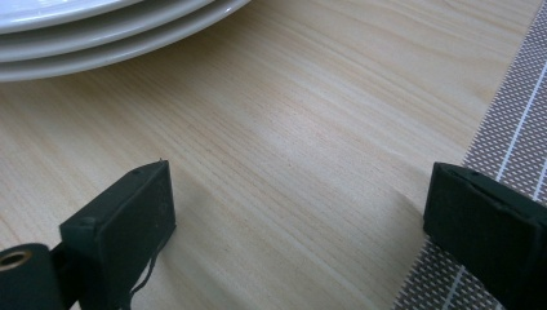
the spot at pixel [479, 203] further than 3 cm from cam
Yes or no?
yes

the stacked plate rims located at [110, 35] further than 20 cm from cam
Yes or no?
no

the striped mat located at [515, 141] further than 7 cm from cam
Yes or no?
yes

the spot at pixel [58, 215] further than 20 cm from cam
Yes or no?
no

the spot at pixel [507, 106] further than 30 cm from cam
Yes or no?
no

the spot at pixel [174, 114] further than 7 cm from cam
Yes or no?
yes

